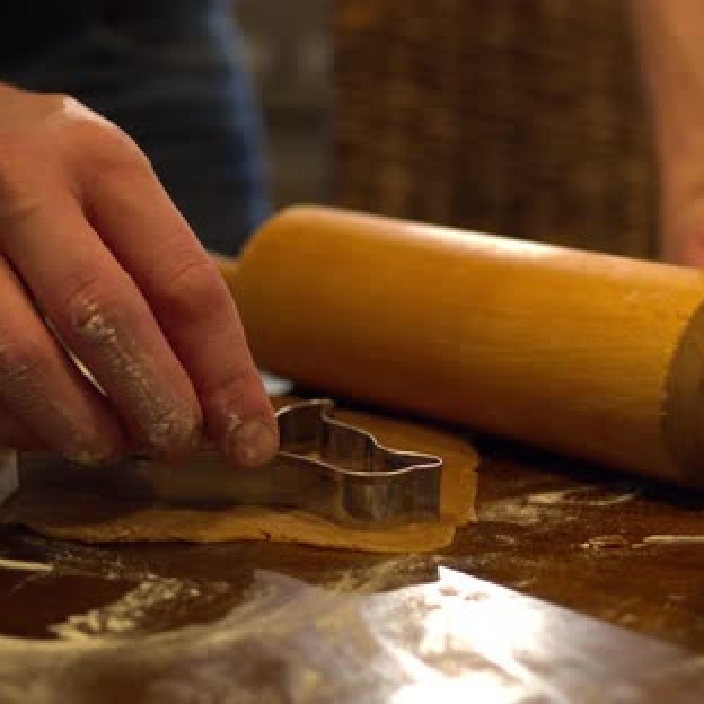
Need depth of the rolled gingerbread dough at pixel <147, 522> from the camera. I need it in metres. Digits only.

0.717

Looking at this photo, what's the depth of the cookie cutter near dough at pixel <303, 472>, in metres? Digits only.

0.730

How far apart are the rolled gingerbread dough at pixel <147, 522> and the cookie cutter near dough at pixel <303, 472> in real space, point to point, in metres? Digits only.

0.052

Please verify whether the lens is less than 0.4 m from point <531, 337>.

No

Distance of the wooden rolling pin at pixel <560, 348> from the lens, in metres? Digits only.

0.759

I'd like the distance from the camera to point <529, 506>. I need it in metres. Digits only.

0.745

